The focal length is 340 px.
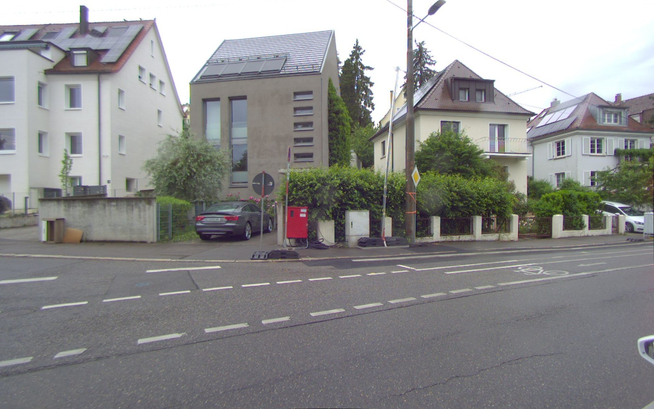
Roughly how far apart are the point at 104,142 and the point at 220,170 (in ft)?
37.7

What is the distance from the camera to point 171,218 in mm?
13397

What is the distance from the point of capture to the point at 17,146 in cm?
2047

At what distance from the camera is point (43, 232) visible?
11359 millimetres

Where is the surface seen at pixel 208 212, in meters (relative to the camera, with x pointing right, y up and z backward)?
(-4.24, -0.19, -11.73)

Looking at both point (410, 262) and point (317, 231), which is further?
point (317, 231)

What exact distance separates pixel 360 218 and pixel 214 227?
507 centimetres

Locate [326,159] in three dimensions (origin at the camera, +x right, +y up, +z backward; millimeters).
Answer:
(-166, 2807, -20567)

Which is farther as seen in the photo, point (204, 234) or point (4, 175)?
point (4, 175)

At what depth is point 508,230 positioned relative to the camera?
51.0 ft

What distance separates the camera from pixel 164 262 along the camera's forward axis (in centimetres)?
788

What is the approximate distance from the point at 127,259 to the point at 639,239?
69.8 feet

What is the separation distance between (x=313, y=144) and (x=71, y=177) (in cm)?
1466

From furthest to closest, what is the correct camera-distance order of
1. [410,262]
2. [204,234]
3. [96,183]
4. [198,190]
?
[96,183], [198,190], [204,234], [410,262]

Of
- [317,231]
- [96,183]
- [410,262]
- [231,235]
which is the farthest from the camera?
[96,183]

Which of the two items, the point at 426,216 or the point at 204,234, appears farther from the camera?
the point at 426,216

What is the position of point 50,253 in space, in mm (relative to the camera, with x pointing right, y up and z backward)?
(-7057, -1131, -8484)

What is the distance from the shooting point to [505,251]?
11.3 metres

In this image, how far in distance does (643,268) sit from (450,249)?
4.77 meters

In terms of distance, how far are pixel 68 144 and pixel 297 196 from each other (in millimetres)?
19887

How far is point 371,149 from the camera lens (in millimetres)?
39640

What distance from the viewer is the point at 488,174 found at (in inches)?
739

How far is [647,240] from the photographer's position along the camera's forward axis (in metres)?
15.7
